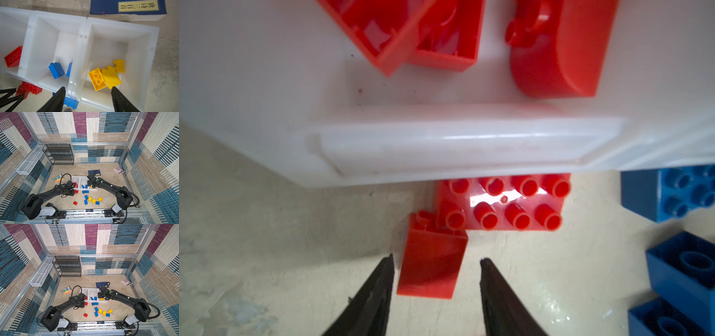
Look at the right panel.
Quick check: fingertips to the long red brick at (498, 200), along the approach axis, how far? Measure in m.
About 0.011 meters.

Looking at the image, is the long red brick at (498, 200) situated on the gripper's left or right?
Looks like right.

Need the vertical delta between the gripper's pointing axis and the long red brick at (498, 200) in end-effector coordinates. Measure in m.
Should be 0.032 meters up.

